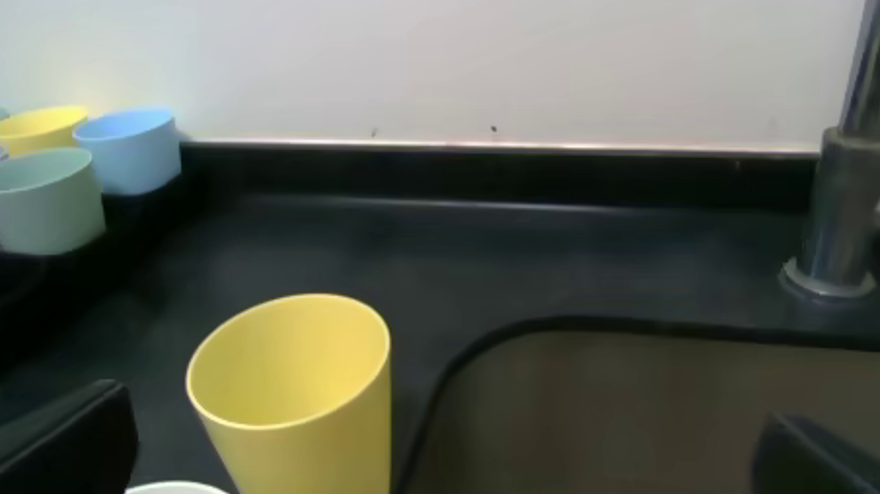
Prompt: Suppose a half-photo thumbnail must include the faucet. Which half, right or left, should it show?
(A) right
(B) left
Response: A

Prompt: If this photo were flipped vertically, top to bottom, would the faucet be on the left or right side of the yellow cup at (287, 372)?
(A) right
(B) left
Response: A

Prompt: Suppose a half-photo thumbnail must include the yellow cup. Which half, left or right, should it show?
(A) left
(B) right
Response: A

